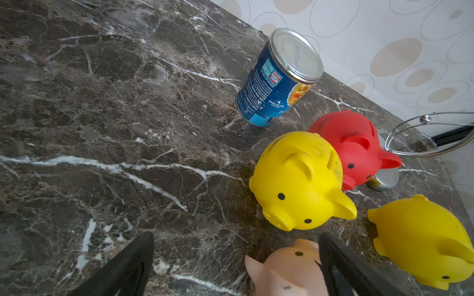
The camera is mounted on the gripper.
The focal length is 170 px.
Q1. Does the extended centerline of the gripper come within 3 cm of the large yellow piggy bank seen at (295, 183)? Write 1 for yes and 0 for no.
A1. 0

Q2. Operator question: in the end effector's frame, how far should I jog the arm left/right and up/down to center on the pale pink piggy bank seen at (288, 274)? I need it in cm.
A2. 4.8 right; 7.2 down

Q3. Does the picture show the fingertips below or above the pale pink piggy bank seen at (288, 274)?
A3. above

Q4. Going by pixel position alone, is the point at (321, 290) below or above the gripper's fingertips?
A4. below

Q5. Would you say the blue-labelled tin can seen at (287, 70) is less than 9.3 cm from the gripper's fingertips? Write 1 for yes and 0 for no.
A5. 0

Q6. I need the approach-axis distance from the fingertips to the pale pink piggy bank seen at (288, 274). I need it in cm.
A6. 2.1

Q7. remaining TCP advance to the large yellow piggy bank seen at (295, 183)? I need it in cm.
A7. 7.0

